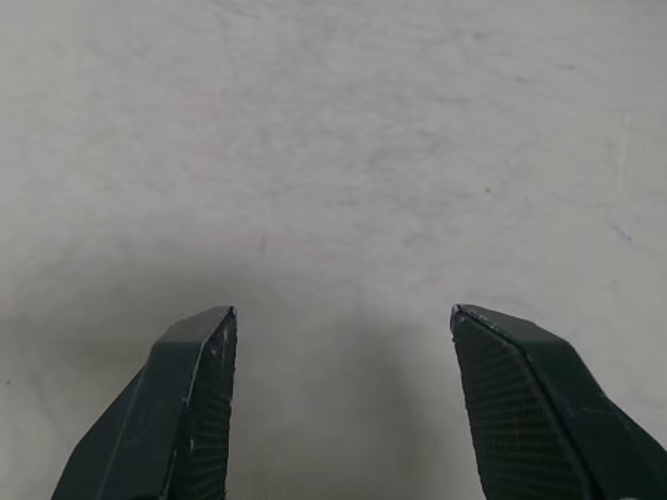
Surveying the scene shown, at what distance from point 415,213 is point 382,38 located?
0.079 meters

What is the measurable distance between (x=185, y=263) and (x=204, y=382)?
2.54 inches

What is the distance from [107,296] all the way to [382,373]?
2.55 inches

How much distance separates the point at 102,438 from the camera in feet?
0.209

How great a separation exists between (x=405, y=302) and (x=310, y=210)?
0.035 meters

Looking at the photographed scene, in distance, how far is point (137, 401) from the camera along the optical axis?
68mm

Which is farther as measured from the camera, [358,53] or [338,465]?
[358,53]

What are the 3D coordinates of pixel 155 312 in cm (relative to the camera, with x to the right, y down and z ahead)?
(-4.0, 1.4, 12.7)

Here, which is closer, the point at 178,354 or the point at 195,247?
the point at 178,354

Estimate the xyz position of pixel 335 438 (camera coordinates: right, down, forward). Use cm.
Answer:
(0.0, 3.6, 10.8)

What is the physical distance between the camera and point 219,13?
20.7 cm

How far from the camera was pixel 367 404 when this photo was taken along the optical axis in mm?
114

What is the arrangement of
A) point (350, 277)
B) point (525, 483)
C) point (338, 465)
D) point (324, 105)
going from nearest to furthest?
point (525, 483)
point (338, 465)
point (350, 277)
point (324, 105)

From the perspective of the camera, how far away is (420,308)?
0.433 ft

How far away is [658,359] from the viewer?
12.9 cm

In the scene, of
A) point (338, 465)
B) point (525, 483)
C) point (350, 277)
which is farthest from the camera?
point (350, 277)

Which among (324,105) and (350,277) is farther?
(324,105)

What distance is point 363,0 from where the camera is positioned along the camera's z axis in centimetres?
21.5

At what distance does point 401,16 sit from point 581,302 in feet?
0.407

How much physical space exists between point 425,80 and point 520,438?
0.444 feet

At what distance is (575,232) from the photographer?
15.1 cm

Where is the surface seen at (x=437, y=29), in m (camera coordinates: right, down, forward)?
(0.035, -0.076, 0.205)

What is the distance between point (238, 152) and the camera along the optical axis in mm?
160
